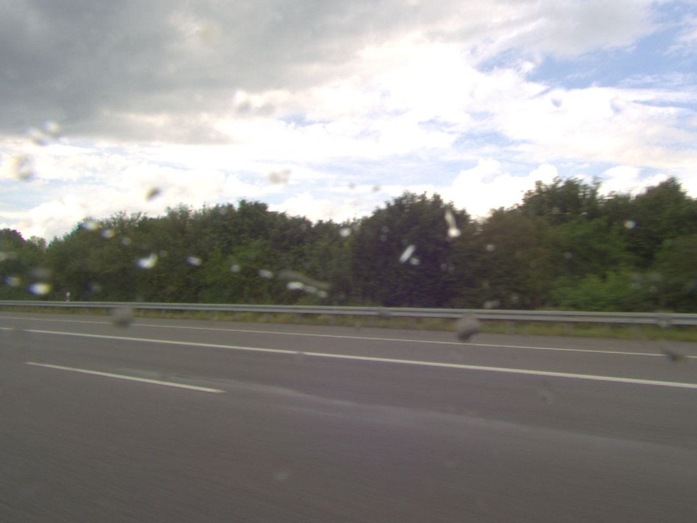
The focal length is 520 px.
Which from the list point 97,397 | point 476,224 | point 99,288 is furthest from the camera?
point 99,288

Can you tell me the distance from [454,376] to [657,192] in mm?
30994

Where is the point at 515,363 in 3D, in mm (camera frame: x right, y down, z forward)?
(3308, 1930, 9950)

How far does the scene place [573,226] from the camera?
31614 mm

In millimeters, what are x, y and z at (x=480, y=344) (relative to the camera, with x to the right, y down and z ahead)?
(3520, 2125, 13565)

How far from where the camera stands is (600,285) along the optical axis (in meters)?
26.2

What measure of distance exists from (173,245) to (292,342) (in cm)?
3353

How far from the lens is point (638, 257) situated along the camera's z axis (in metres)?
30.7

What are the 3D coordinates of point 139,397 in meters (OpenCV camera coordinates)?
(-2.86, 1.81, 7.50)

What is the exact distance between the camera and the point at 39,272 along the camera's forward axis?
5892 centimetres

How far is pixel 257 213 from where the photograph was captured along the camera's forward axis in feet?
152

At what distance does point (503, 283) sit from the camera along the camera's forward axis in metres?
27.7

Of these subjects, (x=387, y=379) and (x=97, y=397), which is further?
(x=387, y=379)

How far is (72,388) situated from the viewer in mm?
8248

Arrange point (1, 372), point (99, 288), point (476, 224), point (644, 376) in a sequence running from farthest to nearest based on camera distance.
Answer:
point (99, 288) > point (476, 224) > point (1, 372) > point (644, 376)

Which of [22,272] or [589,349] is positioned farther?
[22,272]

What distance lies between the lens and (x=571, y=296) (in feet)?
83.4

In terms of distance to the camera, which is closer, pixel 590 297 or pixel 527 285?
pixel 590 297

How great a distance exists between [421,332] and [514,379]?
9757 millimetres

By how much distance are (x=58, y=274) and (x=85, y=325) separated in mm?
41915

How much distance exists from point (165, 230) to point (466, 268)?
28776 millimetres

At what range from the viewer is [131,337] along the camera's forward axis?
16517 mm

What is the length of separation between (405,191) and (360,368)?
77.3ft
